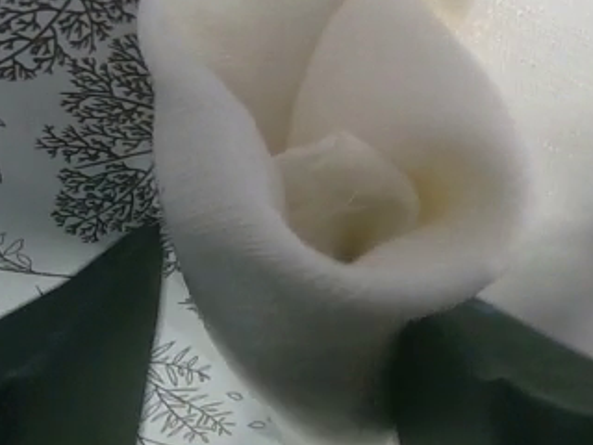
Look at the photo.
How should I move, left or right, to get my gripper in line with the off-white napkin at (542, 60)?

From what I can see, right.

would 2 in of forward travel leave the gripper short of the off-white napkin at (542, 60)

no

